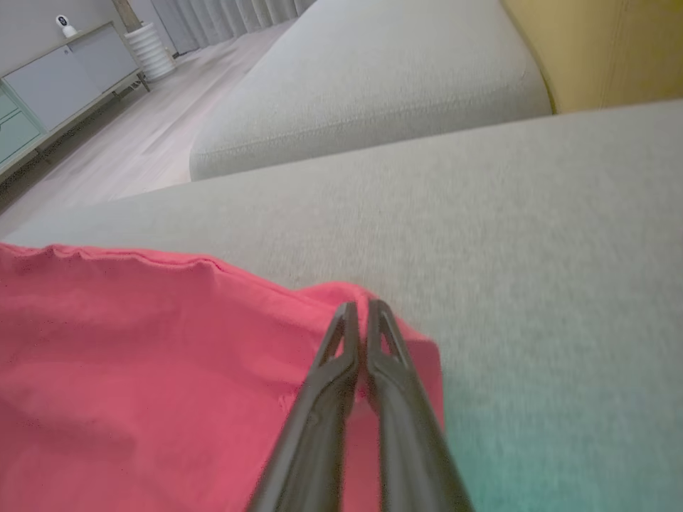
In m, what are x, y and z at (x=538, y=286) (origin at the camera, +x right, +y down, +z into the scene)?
(0.093, 0.015, 0.160)

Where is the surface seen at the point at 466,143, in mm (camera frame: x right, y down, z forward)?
(101, -91, 285)

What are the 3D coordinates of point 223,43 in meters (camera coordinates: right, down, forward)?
(-1.113, -1.999, 3.480)

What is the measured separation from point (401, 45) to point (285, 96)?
197mm

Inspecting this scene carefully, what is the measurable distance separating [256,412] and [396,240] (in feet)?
0.403

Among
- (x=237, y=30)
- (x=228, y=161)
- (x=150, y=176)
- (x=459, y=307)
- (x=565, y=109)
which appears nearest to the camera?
(x=459, y=307)

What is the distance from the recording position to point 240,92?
0.658m

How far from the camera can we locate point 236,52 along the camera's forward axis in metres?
2.988

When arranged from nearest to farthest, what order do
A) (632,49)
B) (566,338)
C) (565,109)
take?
1. (566,338)
2. (632,49)
3. (565,109)

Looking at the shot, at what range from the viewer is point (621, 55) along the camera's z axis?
342 mm

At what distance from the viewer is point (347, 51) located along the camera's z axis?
606 mm

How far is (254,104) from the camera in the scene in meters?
0.586

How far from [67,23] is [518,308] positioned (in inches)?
141.07

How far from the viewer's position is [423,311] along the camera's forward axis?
0.555 feet

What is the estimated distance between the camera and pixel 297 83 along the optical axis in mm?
579

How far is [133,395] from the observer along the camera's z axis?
0.540ft

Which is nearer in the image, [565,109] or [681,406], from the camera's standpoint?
[681,406]

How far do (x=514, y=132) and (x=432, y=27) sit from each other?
0.426m

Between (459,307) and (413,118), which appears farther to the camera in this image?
(413,118)

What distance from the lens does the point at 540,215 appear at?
0.194m

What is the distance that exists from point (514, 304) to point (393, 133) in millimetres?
371

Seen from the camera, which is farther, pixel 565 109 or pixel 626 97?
pixel 565 109

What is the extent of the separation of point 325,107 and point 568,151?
1.178 ft
